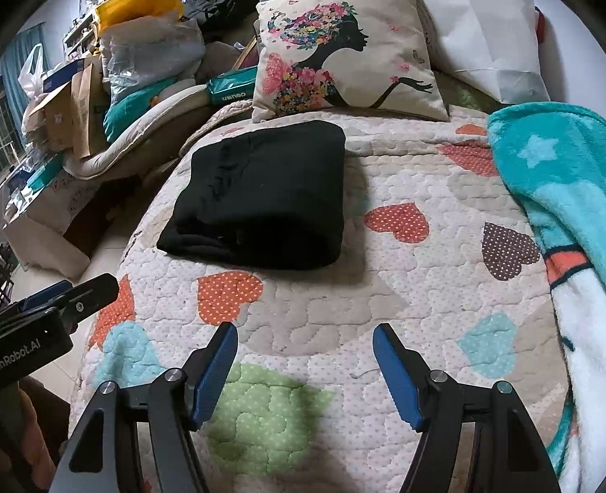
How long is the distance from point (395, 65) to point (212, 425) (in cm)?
53.0

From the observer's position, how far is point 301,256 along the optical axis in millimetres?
194

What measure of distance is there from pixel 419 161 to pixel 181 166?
396mm

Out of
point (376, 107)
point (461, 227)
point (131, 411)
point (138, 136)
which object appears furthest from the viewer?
point (138, 136)

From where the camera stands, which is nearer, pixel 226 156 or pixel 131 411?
pixel 131 411

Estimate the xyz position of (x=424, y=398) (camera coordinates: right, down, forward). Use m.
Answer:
(0.040, 0.050, 0.062)

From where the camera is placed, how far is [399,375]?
0.261 feet

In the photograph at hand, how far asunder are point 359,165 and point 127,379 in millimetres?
347

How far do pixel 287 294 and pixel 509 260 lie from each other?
0.212m

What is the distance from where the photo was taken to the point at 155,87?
1.705 ft

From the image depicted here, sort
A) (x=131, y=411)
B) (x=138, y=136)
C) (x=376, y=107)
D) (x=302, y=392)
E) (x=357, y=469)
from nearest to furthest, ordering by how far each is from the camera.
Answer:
(x=131, y=411)
(x=357, y=469)
(x=302, y=392)
(x=376, y=107)
(x=138, y=136)

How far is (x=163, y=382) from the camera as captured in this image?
0.215 ft

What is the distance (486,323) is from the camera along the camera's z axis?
0.475 feet

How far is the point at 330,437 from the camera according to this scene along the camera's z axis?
0.115 meters

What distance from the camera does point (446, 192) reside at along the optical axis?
0.798 feet

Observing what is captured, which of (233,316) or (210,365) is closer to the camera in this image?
(210,365)

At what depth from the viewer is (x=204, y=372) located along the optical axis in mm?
75

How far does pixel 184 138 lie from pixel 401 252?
1.906 ft

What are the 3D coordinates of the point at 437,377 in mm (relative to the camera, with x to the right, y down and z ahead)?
(48, 45, 68)

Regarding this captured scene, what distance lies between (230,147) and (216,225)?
11.8cm

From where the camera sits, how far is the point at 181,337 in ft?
0.578

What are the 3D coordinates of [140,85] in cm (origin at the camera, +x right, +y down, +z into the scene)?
(-46.9, -48.0, 48.0)

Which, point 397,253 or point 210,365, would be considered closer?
point 210,365
